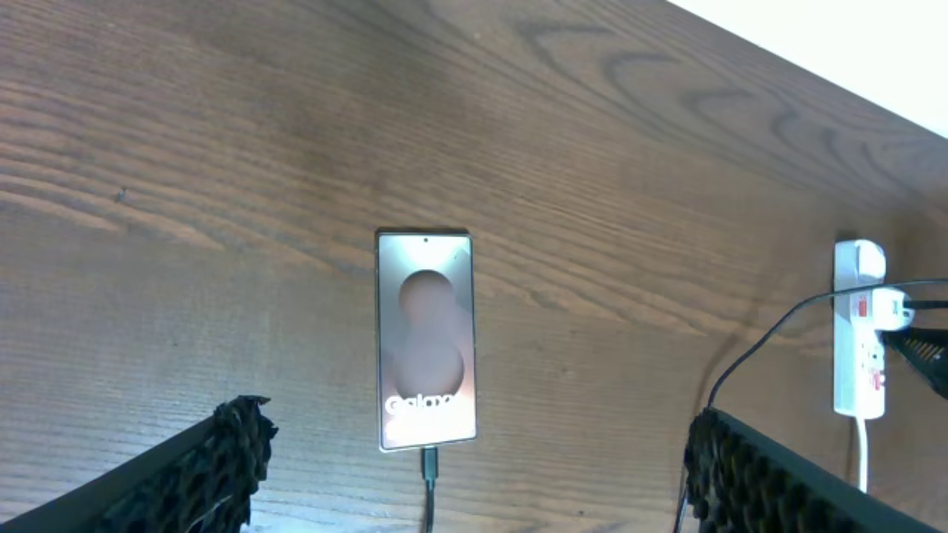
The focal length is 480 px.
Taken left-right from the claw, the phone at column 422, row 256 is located 0.043 m to the left.
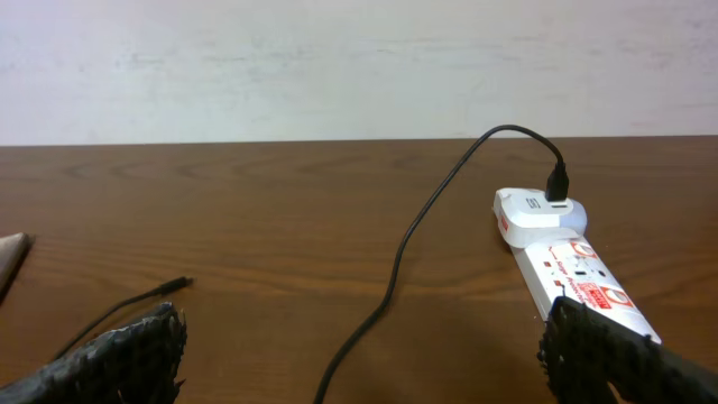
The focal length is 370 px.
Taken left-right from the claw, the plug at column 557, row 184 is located 0.177 m to the right.
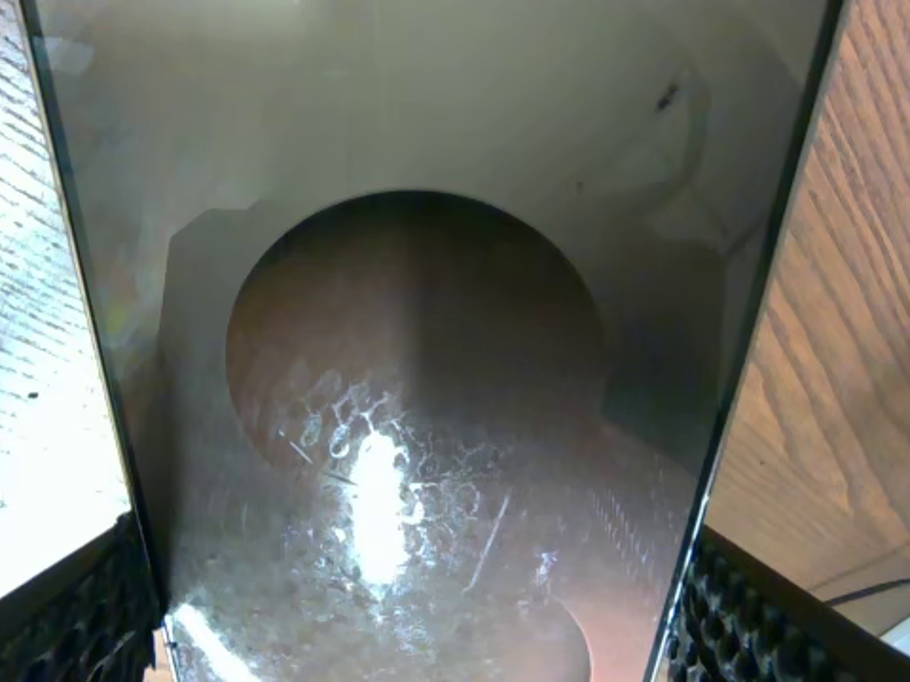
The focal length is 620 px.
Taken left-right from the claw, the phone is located 0.002 m to the right.
